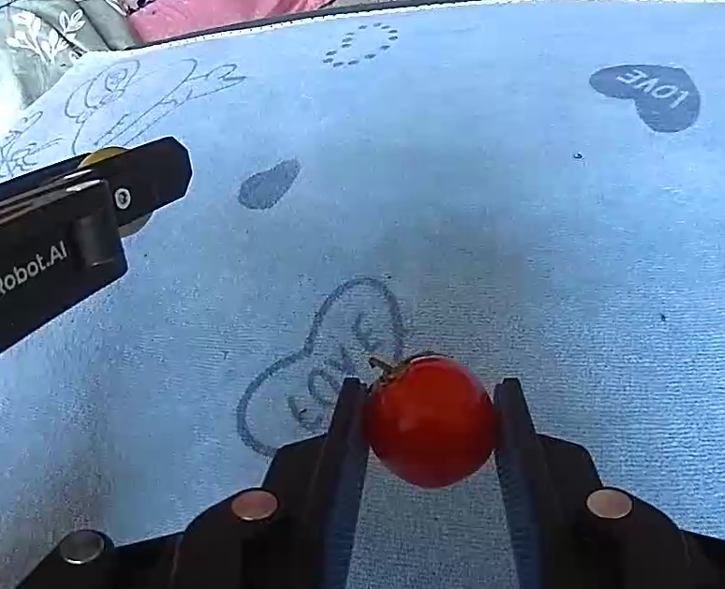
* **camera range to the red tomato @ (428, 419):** 11.1cm.
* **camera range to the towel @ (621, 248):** 21.4cm.
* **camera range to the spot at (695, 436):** 15.8cm.
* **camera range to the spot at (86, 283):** 9.9cm.
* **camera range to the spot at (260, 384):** 21.5cm.
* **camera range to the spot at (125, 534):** 18.4cm.
